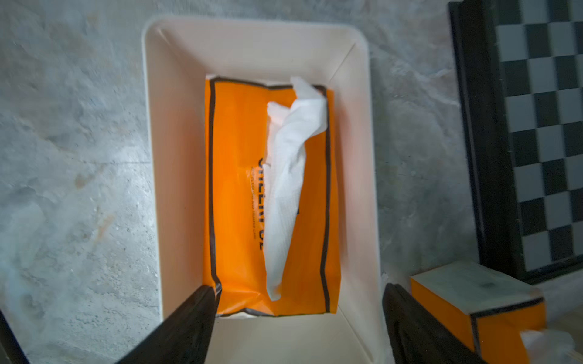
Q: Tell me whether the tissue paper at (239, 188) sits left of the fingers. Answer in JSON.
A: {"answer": true}
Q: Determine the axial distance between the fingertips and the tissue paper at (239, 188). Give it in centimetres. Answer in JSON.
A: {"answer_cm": 6.8}
